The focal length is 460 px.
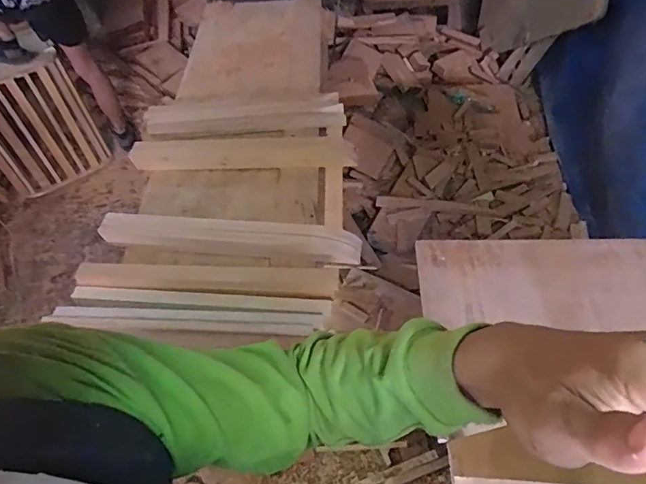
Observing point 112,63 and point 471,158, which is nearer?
point 471,158

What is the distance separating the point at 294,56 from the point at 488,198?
0.927 metres

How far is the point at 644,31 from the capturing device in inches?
59.53

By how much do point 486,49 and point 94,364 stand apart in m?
2.579

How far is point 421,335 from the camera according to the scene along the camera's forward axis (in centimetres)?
31.5

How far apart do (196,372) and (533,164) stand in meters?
1.959

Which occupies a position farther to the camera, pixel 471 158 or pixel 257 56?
pixel 471 158

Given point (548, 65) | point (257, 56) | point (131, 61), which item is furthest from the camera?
point (131, 61)

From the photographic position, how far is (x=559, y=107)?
2.173 metres

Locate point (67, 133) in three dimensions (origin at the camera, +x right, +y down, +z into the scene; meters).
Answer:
(-1.264, -0.540, 2.311)

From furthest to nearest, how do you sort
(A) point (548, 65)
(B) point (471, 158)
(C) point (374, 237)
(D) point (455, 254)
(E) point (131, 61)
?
(E) point (131, 61) → (A) point (548, 65) → (B) point (471, 158) → (C) point (374, 237) → (D) point (455, 254)

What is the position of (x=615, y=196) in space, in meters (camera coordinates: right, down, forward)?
(1.003, -0.157, 1.579)

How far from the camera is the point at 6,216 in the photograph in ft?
6.643

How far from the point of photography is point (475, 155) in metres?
2.002

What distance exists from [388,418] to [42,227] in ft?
7.072

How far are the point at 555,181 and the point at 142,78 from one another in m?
2.137

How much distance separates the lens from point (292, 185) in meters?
1.012

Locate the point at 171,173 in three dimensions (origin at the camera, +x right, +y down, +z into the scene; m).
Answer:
(-0.348, -0.158, 1.070)

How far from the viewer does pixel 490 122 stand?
2.120 meters

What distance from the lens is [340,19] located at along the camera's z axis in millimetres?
1722

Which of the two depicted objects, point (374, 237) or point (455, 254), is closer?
point (455, 254)

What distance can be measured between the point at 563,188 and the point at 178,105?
1507mm

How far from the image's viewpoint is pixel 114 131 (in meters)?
2.339
